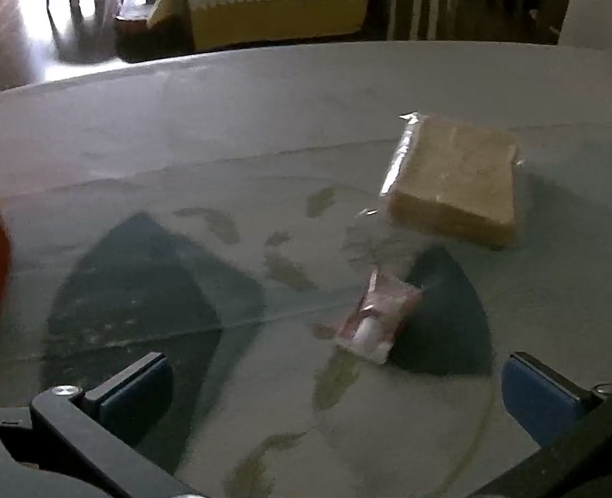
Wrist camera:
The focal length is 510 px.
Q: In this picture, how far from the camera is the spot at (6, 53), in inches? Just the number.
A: 89.7
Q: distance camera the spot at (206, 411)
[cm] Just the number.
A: 23.1
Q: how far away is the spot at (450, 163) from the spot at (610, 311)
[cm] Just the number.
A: 14.3
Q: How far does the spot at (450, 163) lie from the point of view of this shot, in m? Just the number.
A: 0.330
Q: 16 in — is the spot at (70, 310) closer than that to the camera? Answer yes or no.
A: yes
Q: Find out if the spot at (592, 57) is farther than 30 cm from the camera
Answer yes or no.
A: yes
